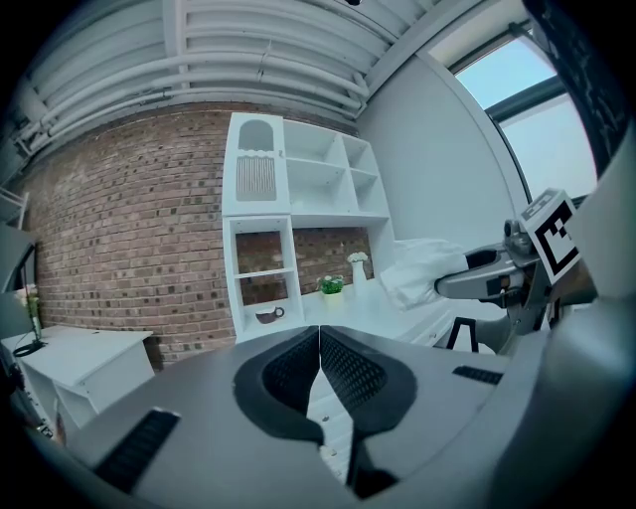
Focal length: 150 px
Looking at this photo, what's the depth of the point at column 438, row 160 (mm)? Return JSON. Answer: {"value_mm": 795}
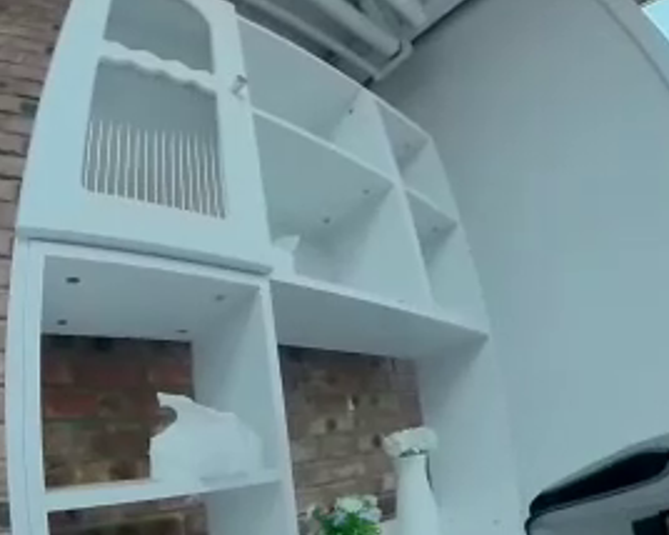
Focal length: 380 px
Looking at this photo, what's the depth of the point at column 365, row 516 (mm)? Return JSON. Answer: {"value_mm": 543}
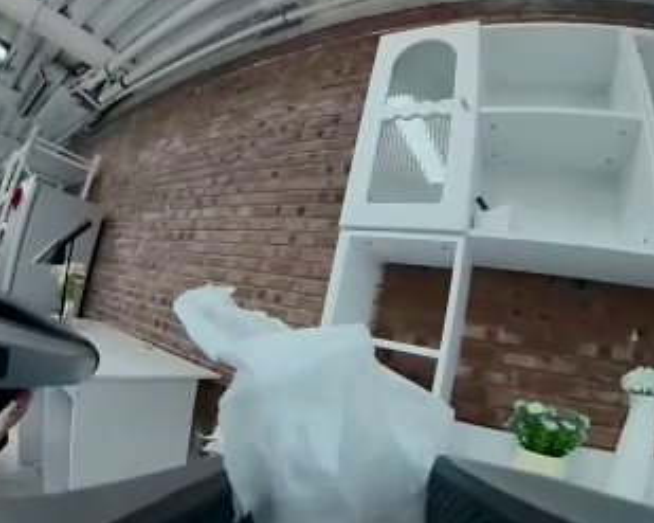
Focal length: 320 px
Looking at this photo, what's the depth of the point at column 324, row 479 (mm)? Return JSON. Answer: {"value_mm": 69}
